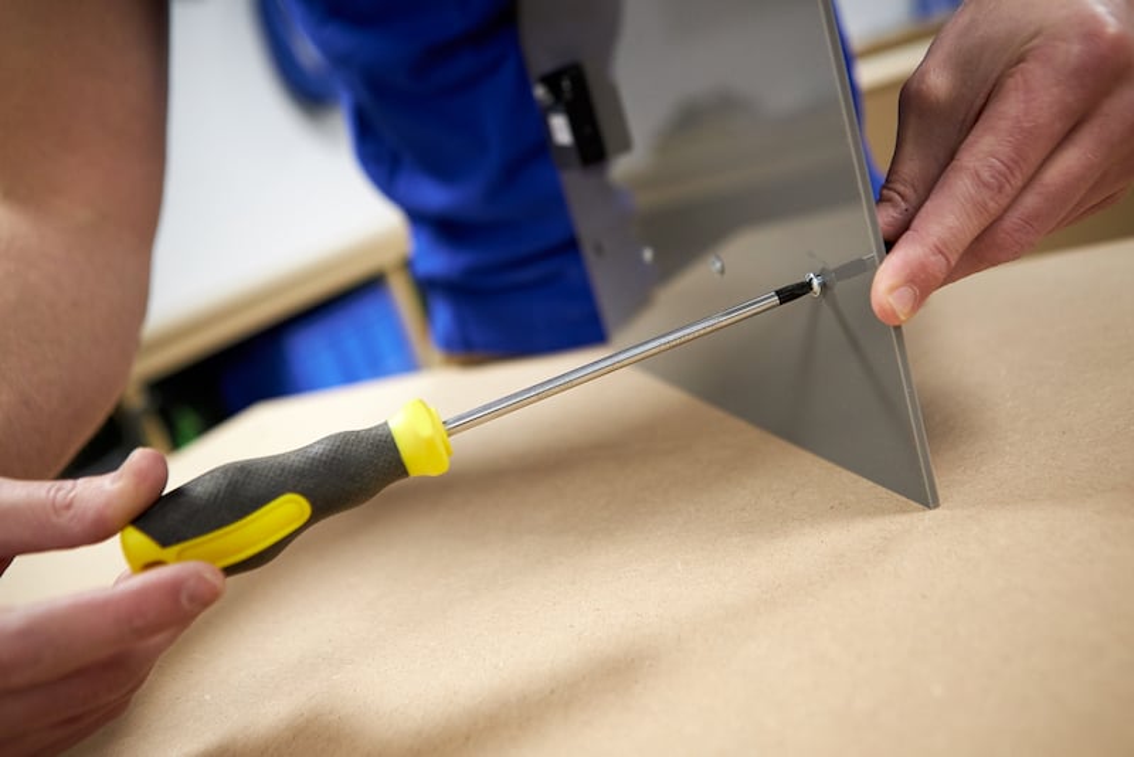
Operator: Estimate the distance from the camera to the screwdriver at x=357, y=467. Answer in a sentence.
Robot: The camera sees the screwdriver at x=357, y=467 at a depth of 32.2 centimeters.
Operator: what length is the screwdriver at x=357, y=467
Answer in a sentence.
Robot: The longest visible dimension of the screwdriver at x=357, y=467 is 21.5 centimeters.
